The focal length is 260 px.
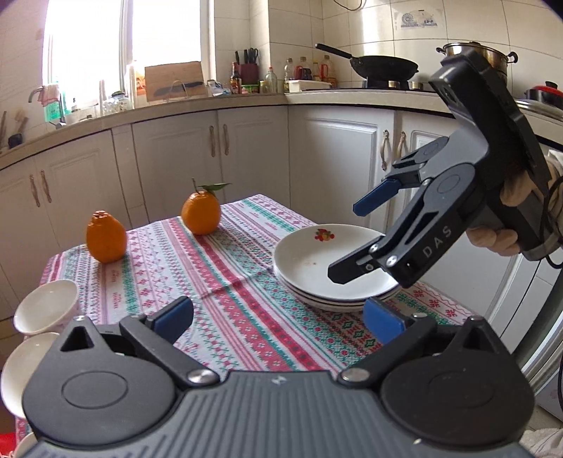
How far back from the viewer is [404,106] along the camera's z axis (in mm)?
671

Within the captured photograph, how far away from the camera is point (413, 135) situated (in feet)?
2.382

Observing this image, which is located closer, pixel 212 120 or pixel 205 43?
pixel 212 120

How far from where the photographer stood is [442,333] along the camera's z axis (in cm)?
7.7

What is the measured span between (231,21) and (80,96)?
1064 mm

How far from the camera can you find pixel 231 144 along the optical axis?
45.39 inches

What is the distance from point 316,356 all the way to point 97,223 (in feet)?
1.309

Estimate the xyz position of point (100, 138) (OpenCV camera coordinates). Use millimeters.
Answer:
(-718, -393, 818)

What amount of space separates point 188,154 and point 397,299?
3.382 ft

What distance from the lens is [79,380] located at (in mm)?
46

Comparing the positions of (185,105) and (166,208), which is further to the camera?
(166,208)

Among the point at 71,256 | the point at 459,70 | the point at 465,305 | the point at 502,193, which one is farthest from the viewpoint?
the point at 465,305

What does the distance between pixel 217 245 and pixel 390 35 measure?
56.38 inches

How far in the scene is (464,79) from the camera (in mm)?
99

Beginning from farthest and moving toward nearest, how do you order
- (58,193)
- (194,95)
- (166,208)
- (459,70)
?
(194,95) > (166,208) > (58,193) > (459,70)

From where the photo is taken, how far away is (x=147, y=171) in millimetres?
995

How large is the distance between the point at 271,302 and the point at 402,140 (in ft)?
2.380

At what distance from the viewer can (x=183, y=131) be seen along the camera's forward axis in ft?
3.310

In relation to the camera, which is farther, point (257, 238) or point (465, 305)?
point (465, 305)

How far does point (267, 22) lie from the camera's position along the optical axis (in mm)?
1178

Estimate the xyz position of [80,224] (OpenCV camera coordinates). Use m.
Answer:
(-0.855, -0.056, 0.894)

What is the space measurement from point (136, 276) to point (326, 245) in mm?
312

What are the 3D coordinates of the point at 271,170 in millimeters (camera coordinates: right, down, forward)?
(-40, -343, 1325)
